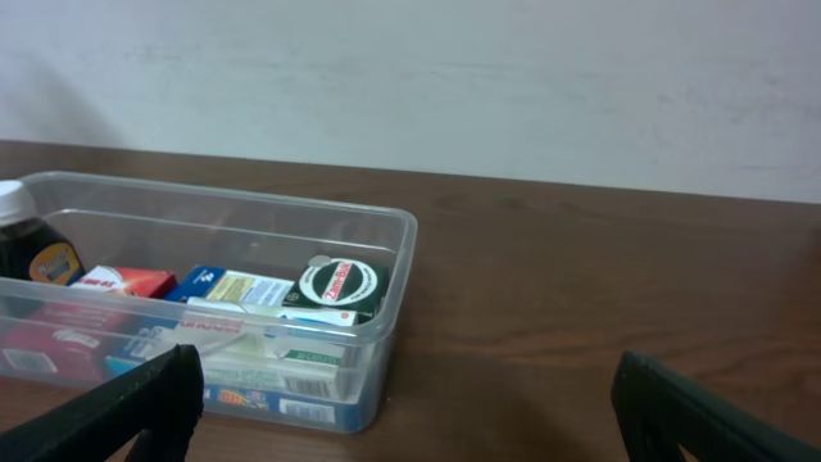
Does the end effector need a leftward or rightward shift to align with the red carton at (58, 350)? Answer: left
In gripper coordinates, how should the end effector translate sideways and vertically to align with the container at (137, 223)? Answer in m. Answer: 0.23 m left and 0.07 m down
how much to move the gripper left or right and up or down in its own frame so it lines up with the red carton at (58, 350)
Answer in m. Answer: 0.22 m left and 0.11 m down
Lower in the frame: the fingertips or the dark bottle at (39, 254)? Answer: the fingertips
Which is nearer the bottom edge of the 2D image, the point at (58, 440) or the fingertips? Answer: the point at (58, 440)
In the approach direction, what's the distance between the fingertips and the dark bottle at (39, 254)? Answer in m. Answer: 0.18 m
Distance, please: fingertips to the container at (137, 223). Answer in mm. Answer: 346 mm
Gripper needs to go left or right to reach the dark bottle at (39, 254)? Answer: left
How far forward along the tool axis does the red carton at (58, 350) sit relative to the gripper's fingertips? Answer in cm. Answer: 13 cm
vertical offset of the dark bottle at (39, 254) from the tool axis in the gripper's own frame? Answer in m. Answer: 0.07 m down
